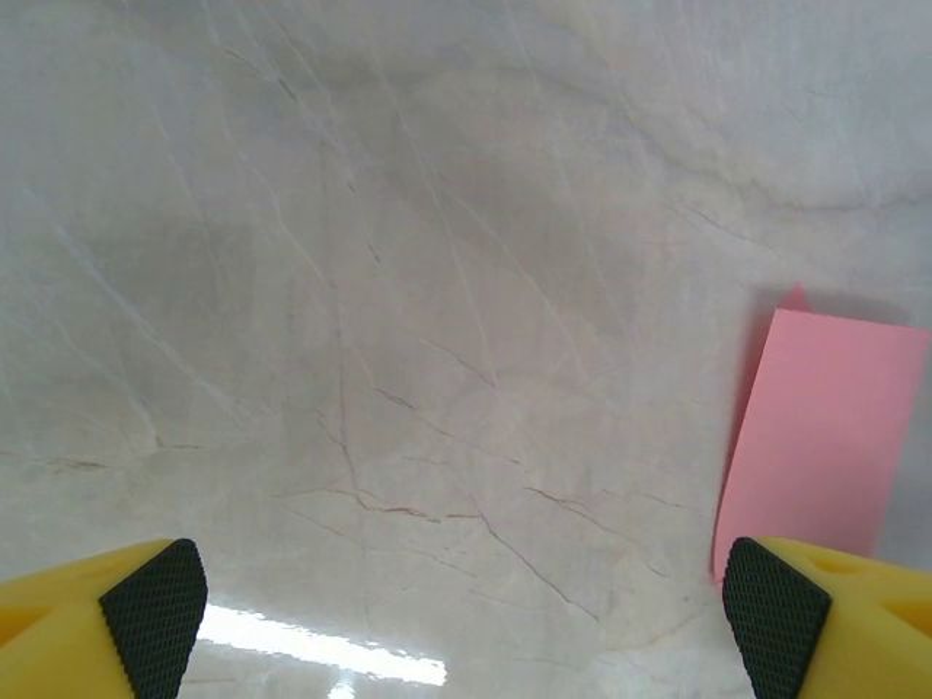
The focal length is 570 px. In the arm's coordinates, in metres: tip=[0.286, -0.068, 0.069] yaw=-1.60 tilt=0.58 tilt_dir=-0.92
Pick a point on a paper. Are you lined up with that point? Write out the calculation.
Paper: at (836, 382)
Where the gripper would land: (361, 476)
Error right in the image ≈ 0.186 m
Error up in the image ≈ 0.009 m
Image right, in the arm's axes = (cos(yaw), sin(yaw)) = (cos(-1.60), sin(-1.60)) = (-0.029, -1.000)
Image up, in the arm's axes = (-sin(yaw), cos(yaw)) = (1.000, -0.029)
Move = error right * image right + error up * image up = 0.186 * (-0.029, -1.000) + 0.009 * (1.000, -0.029) = (0.004, -0.186) m
New position = tip + move = (0.286, -0.068) + (0.004, -0.186) = (0.290, -0.254) m
Length of the move = sqrt(0.004^2 + (-0.186)^2) = 0.186 m
Lined up (within 0.02 m)? 0.186 >= 0.02, so no
